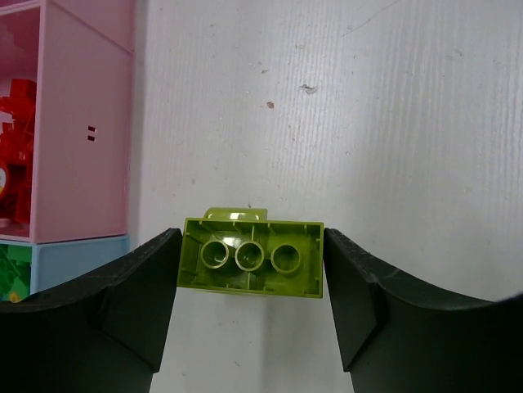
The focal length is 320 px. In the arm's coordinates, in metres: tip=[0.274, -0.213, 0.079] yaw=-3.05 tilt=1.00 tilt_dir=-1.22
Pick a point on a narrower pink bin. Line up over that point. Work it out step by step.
Narrower pink bin: pixel (68, 45)
Spot straight below the gripper: (251, 235)
Gap right in the image ≈ -0.129 m
Gap up in the image ≈ 0.120 m
Image right, in the arm's axes = (cos(yaw), sin(yaw)) = (cos(-3.05), sin(-3.05)) = (-0.996, -0.091)
Image up, in the arm's axes = (-sin(yaw), cos(yaw)) = (0.091, -0.996)
Move = gap right × image right + gap up × image up = -0.129 × (-0.996, -0.091) + 0.120 × (0.091, -0.996) = (0.139, -0.108) m
Target = tip + move = (0.274, -0.213) + (0.139, -0.108) = (0.413, -0.321) m
Length of the move = √(0.139² + (-0.108)²) = 0.176 m
Lined up to begin with (within 0.02 m)? 0.176 ≥ 0.02, so no
